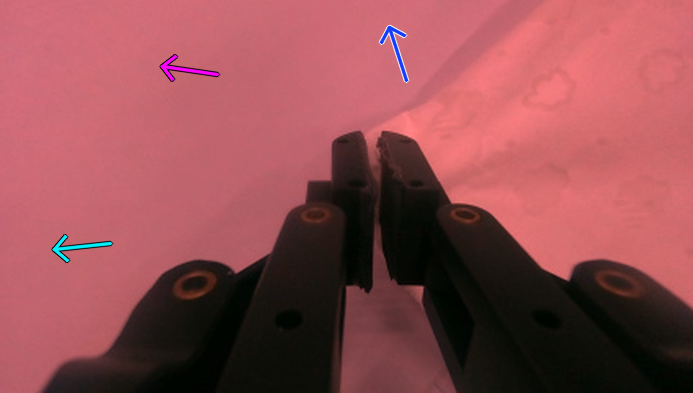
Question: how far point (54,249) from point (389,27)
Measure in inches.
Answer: roughly 5.9 in

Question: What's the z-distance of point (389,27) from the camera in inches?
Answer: roughly 5.7 in

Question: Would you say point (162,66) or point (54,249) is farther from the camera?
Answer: point (162,66)

